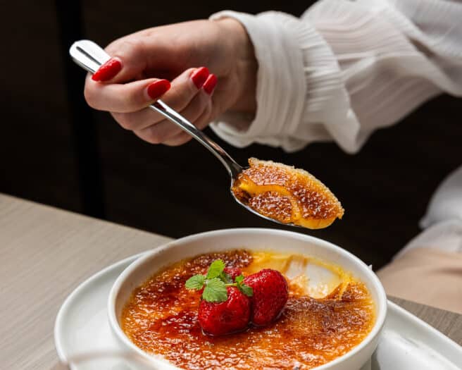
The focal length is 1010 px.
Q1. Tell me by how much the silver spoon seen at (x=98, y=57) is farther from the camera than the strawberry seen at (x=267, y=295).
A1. 4.6 inches

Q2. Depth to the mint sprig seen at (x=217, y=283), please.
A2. 17.1 inches

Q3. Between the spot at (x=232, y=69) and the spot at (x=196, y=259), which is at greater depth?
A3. The spot at (x=232, y=69)

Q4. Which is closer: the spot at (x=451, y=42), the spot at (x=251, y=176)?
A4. The spot at (x=251, y=176)

